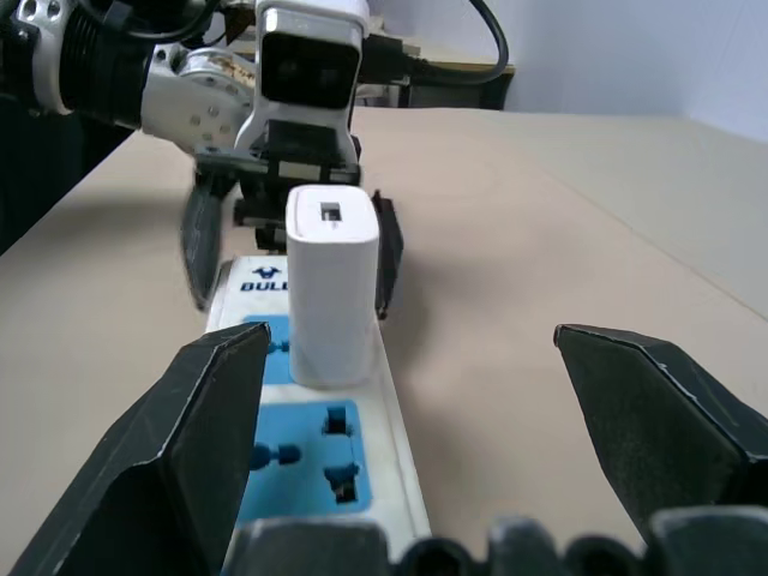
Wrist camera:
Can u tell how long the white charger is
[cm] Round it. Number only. 6
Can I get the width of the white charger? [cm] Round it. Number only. 2
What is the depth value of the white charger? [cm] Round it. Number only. 13
